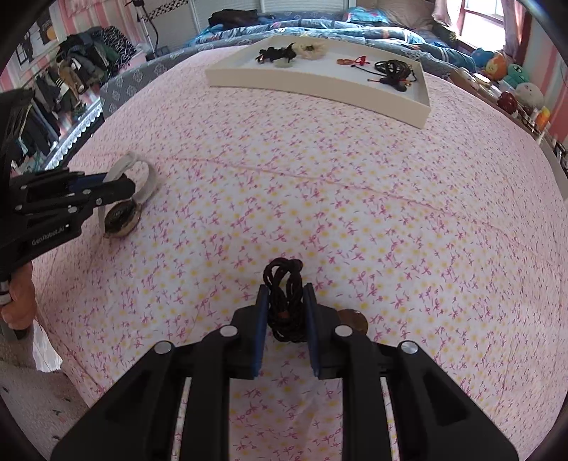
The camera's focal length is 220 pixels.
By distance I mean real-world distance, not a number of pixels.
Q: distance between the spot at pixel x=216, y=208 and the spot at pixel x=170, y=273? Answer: 6.4 cm
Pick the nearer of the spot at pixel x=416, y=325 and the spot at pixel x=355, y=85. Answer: The spot at pixel x=416, y=325
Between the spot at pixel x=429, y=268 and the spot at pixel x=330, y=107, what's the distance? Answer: 20.9 cm
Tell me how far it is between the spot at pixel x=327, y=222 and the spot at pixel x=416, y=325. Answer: 10.0 cm
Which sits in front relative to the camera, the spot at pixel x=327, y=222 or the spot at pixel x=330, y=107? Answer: The spot at pixel x=327, y=222
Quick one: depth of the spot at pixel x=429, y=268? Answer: 13.6 cm
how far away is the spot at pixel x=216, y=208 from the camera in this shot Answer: 17.2 cm
